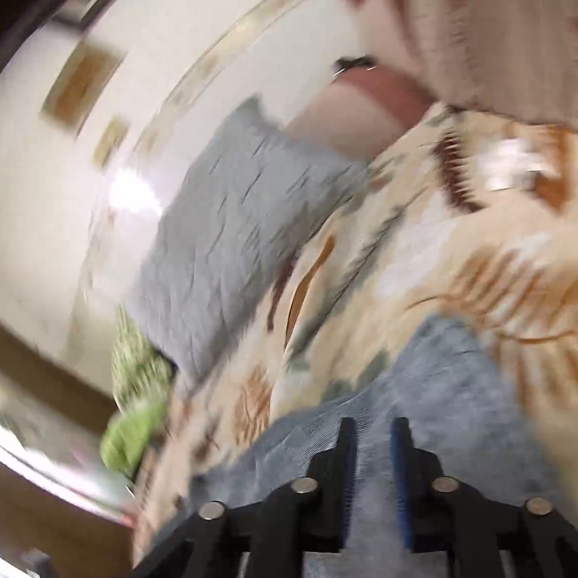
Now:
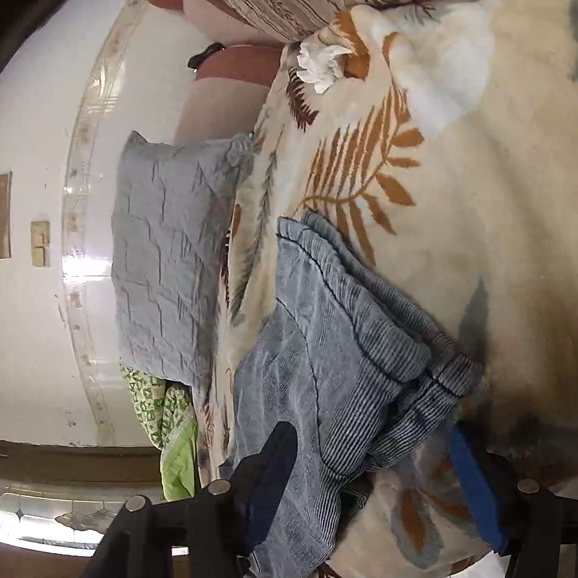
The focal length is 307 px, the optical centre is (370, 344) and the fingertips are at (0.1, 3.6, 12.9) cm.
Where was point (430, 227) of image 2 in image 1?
out of view
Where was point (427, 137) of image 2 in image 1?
out of view
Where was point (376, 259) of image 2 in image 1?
[534, 421]
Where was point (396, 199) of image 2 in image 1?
[577, 379]
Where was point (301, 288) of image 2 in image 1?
[434, 400]
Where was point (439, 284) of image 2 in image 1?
out of view
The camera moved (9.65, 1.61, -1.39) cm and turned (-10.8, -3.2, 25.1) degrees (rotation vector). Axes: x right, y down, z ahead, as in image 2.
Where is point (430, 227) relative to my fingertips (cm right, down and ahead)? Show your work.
Same point in image 1: out of view, so can't triangulate
Depth: about 12.3 cm
Right of the camera: about 2.6 cm
Down from the camera: about -5.0 cm
From the fingertips = (right, down, depth) - fingertips = (2.6, -5.0, 12.3) - (0.1, 3.6, 12.9) = (2.5, -8.6, -0.6) cm
Between the fingers? no
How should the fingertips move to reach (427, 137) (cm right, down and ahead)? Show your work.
Same point in image 1: out of view, so can't triangulate
Depth: about 11.5 cm
Right of the camera: about 2.6 cm
Down from the camera: about -9.4 cm
From the fingertips = (right, down, depth) - fingertips = (2.6, -9.4, 11.5) - (0.1, 3.6, 12.9) = (2.5, -13.0, -1.4) cm
Between the fingers? no
